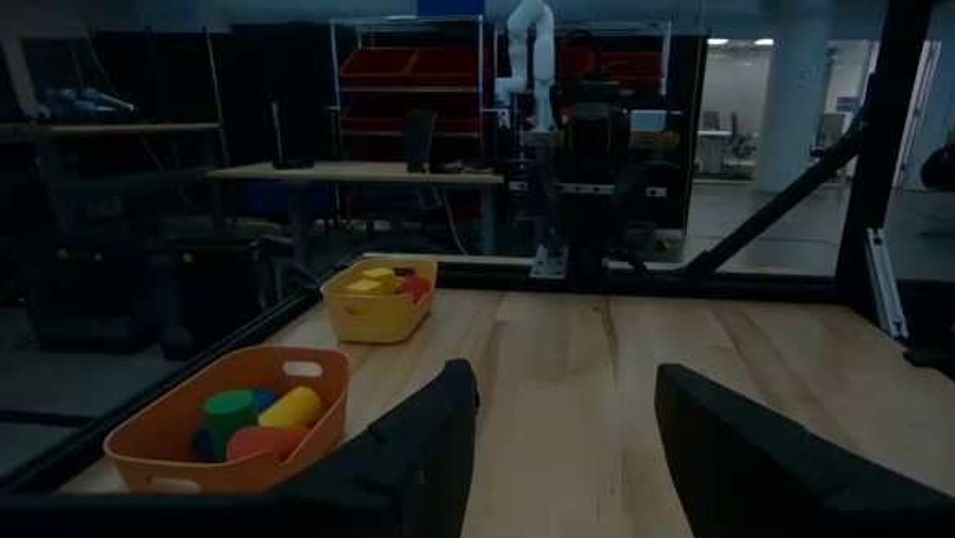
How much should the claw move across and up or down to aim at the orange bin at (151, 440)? left by 10.0 inches and down by 5.8 inches
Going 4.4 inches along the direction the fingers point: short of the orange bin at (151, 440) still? yep
